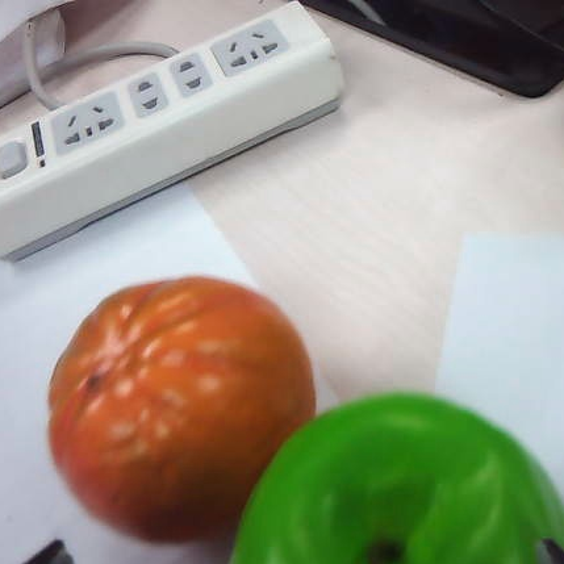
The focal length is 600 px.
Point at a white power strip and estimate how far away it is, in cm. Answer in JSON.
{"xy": [25, 189], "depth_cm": 27.7}
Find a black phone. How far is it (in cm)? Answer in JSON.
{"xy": [516, 45], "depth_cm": 29.7}
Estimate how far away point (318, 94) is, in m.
0.299
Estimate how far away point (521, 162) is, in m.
0.264
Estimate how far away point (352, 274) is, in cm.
25.0
